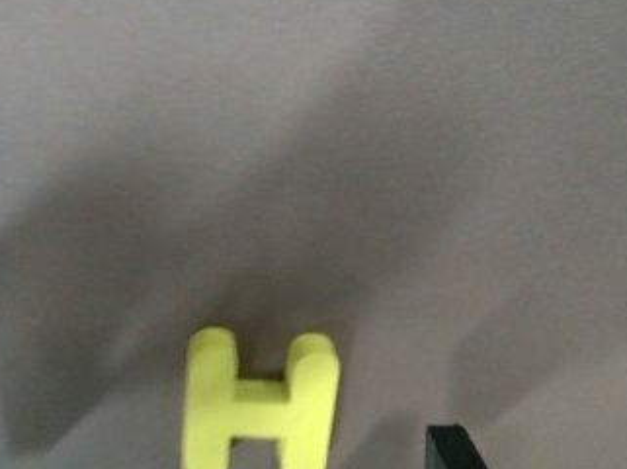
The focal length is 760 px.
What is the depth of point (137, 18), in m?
0.137
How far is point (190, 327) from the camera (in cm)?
15.5
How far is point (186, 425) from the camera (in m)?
0.153
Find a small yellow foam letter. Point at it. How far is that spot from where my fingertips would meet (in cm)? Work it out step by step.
Where the fingertips would meet: at (205, 438), depth: about 16.4 cm
Small yellow foam letter: at (292, 413), depth: about 15.2 cm
Forward = object depth - fingertip depth = 15.2 - 16.4 = -1.2 cm
Right of the fingertips: about 1.8 cm
Down from the fingertips: about -0.9 cm
Straight-line distance = sqrt(forward^2 + right^2 + down^2) = sqrt((-1.2)^2 + 1.8^2 + (-0.9)^2) = 2.3 cm
